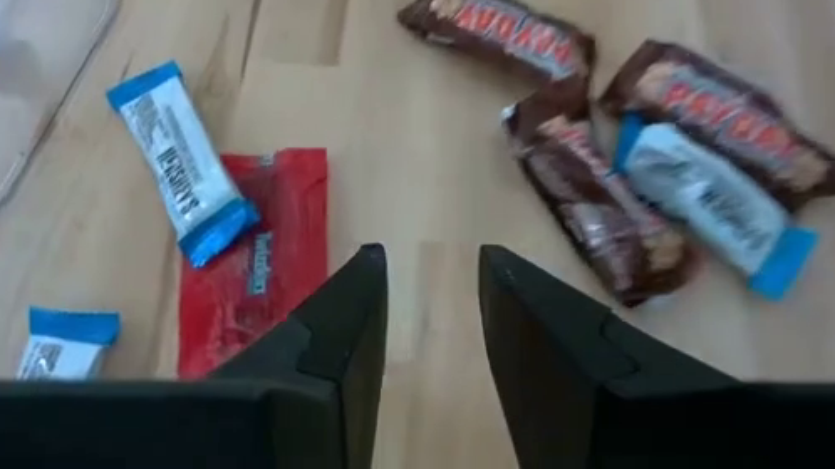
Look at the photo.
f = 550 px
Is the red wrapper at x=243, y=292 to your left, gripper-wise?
Yep.
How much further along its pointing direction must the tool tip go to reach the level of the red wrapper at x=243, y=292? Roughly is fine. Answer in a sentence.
To be level with the red wrapper at x=243, y=292, the gripper must still advance 8 cm.
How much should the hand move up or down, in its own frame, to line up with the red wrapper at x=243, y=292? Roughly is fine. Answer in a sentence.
The TCP, moving up or down in the gripper frame to center on the red wrapper at x=243, y=292, needs to go 6 cm down.
